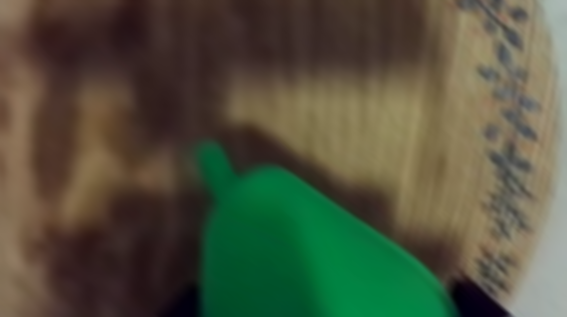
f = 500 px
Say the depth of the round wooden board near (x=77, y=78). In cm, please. 20.8
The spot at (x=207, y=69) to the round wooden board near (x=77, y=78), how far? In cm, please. 6.1
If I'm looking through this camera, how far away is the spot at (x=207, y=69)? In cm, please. 20.6
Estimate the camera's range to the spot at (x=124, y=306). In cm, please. 23.0
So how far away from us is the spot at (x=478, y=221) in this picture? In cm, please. 20.9
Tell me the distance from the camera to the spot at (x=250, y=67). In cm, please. 20.5
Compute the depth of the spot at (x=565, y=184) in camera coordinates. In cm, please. 21.1
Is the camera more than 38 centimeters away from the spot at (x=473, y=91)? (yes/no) no
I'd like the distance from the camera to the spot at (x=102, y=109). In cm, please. 21.1
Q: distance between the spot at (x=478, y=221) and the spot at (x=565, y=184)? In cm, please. 5.0
